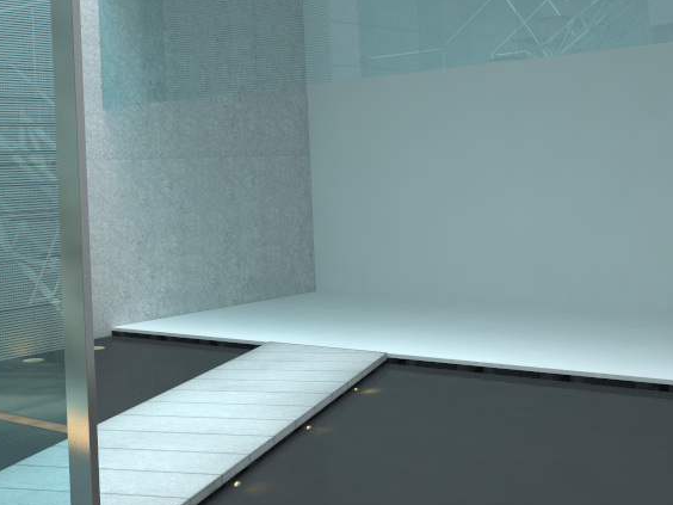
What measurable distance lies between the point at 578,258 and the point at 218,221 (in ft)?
9.15

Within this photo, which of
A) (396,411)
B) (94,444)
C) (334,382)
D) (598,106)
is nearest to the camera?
(94,444)

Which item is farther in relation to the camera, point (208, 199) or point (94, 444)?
point (208, 199)

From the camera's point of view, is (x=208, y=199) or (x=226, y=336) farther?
(x=208, y=199)

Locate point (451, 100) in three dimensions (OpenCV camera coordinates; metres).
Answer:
(0.91, -1.20, 8.36)

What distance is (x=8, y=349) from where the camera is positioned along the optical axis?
123 inches

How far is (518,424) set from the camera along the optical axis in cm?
458

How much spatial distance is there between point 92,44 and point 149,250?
1.58m

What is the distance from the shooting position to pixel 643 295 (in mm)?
7540

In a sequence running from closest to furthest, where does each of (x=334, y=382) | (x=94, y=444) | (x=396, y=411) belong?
(x=94, y=444) < (x=396, y=411) < (x=334, y=382)

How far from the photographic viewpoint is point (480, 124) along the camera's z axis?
822 centimetres

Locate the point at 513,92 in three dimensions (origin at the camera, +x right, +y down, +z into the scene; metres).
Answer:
(1.35, -1.22, 8.02)

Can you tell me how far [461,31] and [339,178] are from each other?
3.63 metres

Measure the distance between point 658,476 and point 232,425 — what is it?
1701 millimetres

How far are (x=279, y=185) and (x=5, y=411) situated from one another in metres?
5.98

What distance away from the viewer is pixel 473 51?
558 cm

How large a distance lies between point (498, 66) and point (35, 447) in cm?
579

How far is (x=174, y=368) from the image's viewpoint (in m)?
6.22

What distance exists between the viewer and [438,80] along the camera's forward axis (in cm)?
842

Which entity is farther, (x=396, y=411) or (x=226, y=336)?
(x=226, y=336)

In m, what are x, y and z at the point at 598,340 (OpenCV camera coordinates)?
(1.51, 0.50, 6.24)

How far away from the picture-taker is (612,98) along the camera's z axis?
7.53m

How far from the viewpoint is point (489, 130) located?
8173mm
